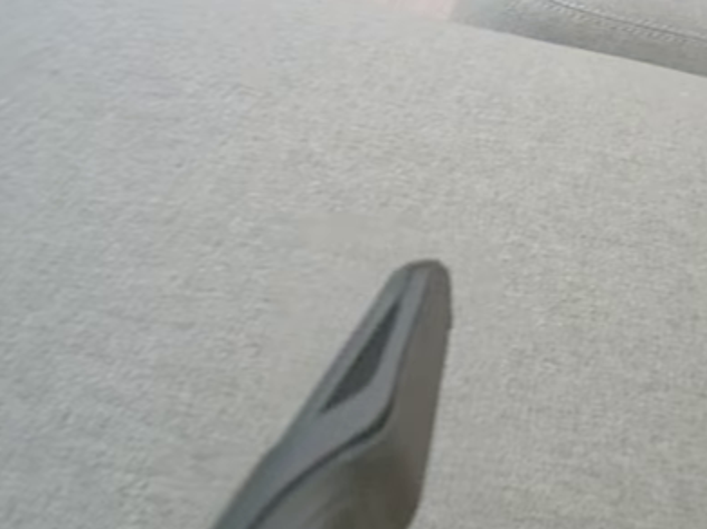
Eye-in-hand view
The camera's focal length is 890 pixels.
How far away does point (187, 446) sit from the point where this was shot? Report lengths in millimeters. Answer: 246 millimeters
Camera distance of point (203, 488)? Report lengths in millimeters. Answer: 237 millimeters
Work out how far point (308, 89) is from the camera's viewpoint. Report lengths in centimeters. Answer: 39 centimeters
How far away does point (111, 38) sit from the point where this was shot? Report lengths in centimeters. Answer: 43 centimeters
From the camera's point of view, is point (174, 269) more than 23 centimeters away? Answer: yes
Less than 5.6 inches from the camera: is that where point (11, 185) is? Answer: no
